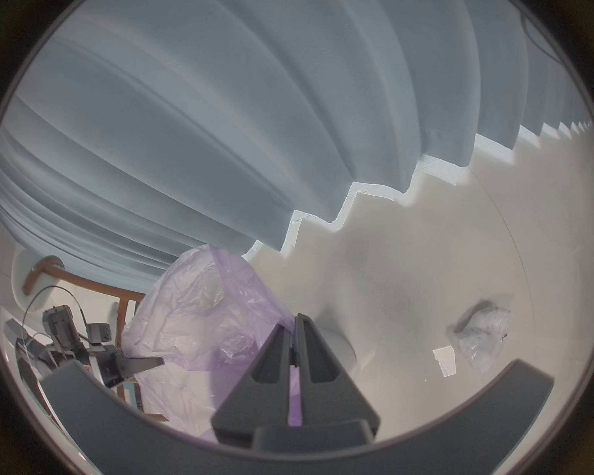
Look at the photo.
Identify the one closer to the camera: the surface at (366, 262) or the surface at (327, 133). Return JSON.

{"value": "surface at (327, 133)"}

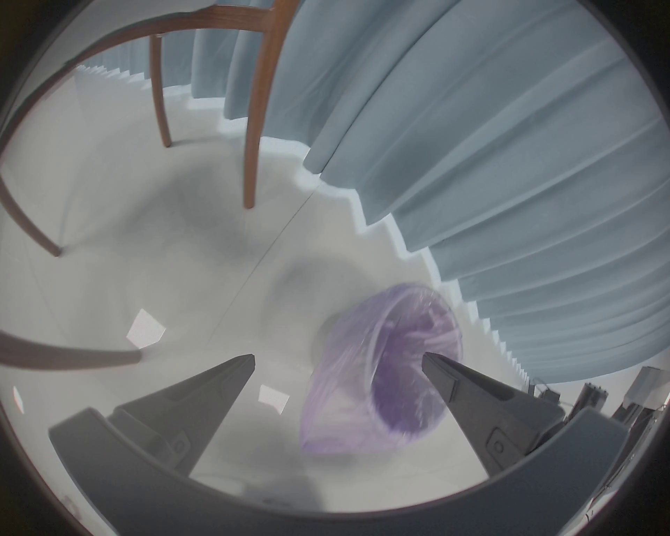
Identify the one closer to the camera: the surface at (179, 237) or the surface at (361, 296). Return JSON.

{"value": "surface at (179, 237)"}

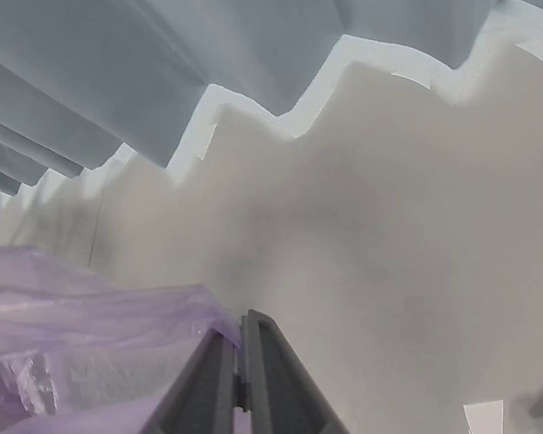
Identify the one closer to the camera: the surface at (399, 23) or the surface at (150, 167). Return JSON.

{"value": "surface at (399, 23)"}

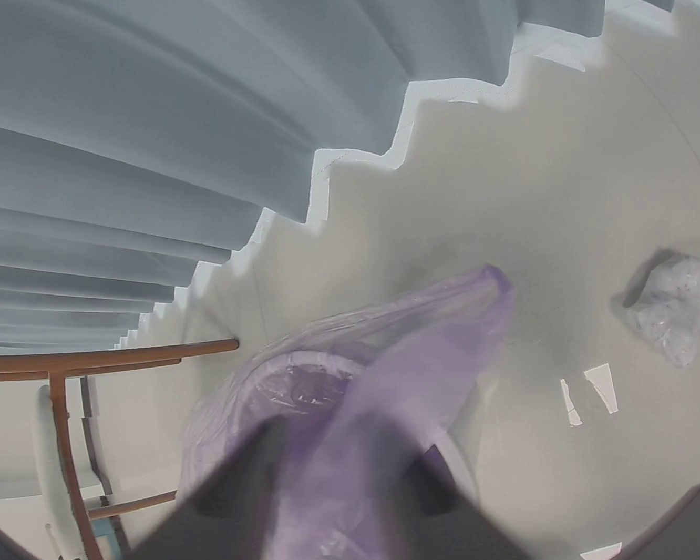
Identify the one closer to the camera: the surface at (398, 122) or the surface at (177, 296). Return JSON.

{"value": "surface at (398, 122)"}

